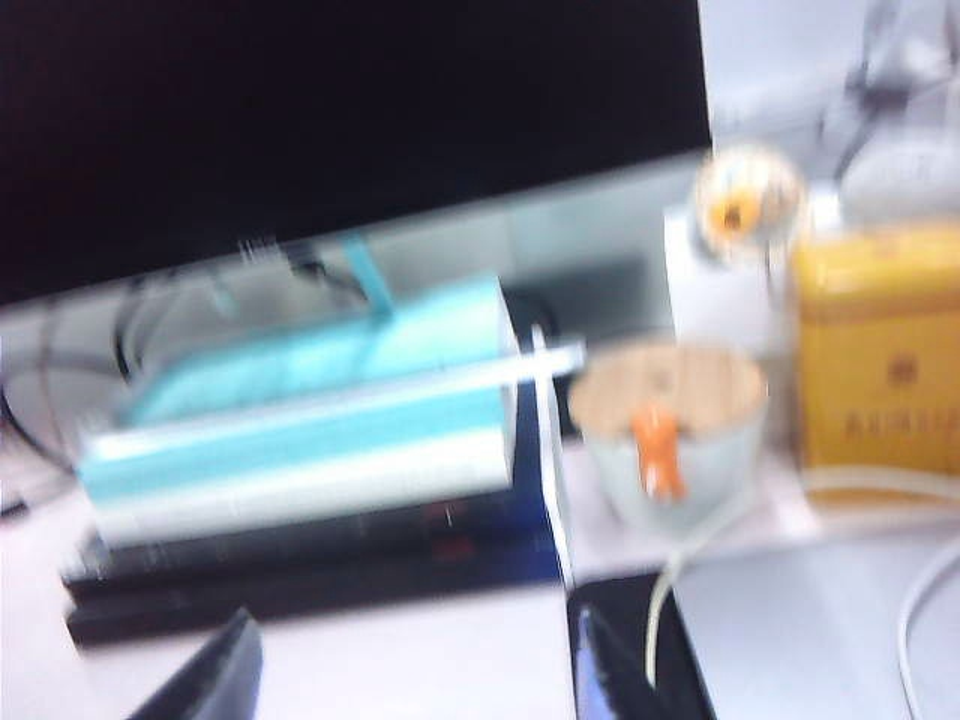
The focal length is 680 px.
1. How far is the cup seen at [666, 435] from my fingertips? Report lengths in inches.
~9.9 in
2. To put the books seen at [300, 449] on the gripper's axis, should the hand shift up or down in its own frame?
down
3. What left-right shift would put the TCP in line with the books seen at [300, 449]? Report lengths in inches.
left by 4.1 in
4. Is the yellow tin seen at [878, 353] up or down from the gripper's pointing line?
down
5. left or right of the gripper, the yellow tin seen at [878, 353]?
right
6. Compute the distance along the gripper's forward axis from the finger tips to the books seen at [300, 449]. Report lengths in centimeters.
~24.4 cm
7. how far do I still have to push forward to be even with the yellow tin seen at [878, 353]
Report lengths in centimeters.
~22.6 cm
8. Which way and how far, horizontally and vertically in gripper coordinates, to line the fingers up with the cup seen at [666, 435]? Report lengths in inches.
right by 3.6 in, down by 4.8 in
